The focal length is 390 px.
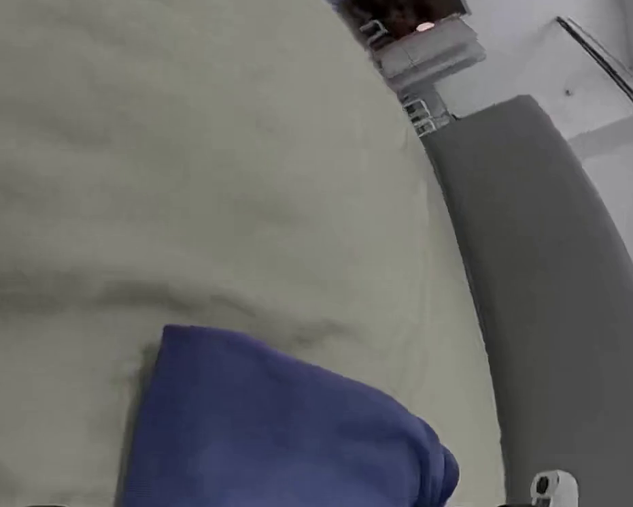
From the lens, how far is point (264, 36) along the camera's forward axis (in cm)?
40.4

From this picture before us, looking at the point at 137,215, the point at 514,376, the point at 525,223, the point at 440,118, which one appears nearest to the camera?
the point at 137,215

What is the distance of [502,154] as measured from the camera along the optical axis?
127.1 cm

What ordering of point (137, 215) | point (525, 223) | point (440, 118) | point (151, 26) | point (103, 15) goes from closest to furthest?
point (137, 215)
point (103, 15)
point (151, 26)
point (525, 223)
point (440, 118)

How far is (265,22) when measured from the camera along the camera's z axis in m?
0.436

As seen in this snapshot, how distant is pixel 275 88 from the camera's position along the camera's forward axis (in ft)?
1.186

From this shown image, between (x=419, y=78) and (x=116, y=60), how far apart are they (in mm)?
6887

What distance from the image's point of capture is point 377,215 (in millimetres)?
480

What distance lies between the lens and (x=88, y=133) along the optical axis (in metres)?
0.150

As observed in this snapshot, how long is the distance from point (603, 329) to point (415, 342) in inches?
29.68

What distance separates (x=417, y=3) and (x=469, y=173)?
678.8 centimetres

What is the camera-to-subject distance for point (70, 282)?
0.398ft

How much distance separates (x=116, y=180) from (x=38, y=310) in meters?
0.070

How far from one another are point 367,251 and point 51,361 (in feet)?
1.056

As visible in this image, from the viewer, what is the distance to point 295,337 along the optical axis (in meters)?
0.225

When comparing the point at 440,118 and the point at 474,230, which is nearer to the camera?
the point at 474,230

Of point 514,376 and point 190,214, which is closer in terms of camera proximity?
point 190,214

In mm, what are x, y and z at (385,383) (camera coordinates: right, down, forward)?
(61, 110, 318)

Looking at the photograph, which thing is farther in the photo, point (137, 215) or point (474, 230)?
point (474, 230)

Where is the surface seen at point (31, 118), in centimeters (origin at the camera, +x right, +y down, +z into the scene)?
(-11.4, -6.2, 12.6)

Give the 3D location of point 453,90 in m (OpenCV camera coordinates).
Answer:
(2.808, -3.398, 7.311)

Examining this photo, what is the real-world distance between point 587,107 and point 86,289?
9.234 metres

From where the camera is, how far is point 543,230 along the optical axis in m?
1.058
